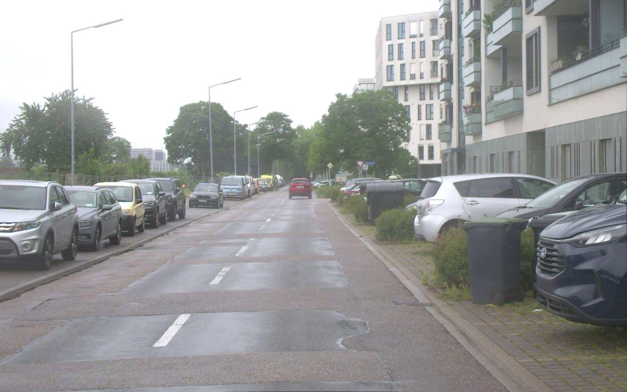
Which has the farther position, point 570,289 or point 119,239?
point 119,239

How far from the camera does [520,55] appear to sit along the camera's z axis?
192 feet

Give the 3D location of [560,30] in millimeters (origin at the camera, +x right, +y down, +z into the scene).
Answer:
(9896, -6386, 44517)

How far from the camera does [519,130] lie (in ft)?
173

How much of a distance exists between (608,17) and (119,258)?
21054 mm

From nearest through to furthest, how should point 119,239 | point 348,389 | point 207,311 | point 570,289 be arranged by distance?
point 348,389 → point 570,289 → point 207,311 → point 119,239

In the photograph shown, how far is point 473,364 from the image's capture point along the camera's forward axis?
9650 millimetres

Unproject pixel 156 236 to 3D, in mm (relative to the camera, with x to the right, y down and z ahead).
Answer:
(-4576, 1302, 33076)

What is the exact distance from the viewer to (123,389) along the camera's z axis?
335 inches

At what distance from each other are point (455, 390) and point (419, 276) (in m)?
10.2

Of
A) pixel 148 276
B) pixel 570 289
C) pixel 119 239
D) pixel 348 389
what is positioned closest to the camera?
pixel 348 389

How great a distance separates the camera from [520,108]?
4959 cm

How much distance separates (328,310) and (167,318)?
6.25 ft

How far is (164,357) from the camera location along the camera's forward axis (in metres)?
9.89

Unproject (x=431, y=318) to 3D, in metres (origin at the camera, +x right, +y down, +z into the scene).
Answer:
(1.40, 1.46, 13.03)

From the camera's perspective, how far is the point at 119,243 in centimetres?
2953

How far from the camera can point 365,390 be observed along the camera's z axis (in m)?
8.11

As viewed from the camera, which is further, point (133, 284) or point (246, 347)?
point (133, 284)

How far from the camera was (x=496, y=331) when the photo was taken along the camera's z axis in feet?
38.5

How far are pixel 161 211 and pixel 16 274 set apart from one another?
1734 centimetres

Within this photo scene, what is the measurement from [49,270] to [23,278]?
42.9 inches

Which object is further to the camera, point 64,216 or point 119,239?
point 119,239

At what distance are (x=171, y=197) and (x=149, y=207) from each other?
18.1 ft
